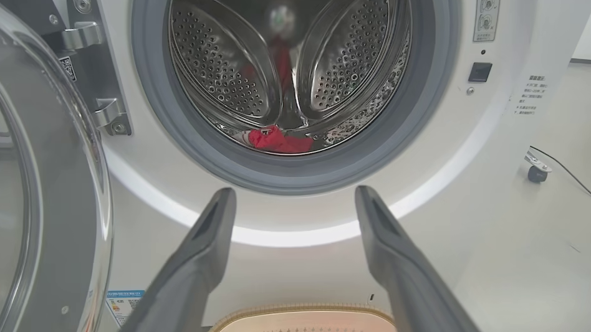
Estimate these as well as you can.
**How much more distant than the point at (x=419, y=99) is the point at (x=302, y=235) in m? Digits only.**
0.10

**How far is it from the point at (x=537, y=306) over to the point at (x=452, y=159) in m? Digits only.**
0.49

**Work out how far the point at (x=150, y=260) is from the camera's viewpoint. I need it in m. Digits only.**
0.42

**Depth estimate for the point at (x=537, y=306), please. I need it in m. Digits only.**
0.62

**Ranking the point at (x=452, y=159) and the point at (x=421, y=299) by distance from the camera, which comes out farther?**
point at (x=452, y=159)

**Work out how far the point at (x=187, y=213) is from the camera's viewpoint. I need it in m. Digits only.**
0.39

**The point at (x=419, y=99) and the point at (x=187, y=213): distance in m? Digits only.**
0.31

